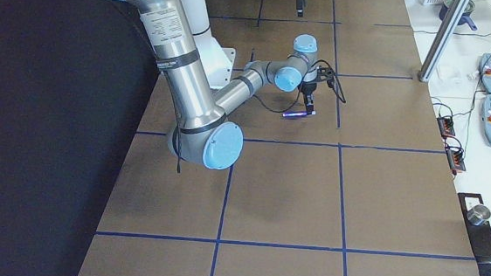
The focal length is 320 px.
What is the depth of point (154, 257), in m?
0.994
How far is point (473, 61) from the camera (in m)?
1.690
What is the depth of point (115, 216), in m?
1.072
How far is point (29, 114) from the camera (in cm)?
82.6
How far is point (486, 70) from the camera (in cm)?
158.6
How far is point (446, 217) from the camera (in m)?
1.069
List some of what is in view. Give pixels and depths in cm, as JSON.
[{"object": "aluminium frame post", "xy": [447, 33], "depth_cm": 123.4}, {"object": "metal cup", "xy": [479, 214], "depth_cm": 109.1}]
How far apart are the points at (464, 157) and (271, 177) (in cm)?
78.6
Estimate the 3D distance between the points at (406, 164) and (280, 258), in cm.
57.8
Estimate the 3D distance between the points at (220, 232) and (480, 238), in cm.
85.3
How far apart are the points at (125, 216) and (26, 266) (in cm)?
27.9
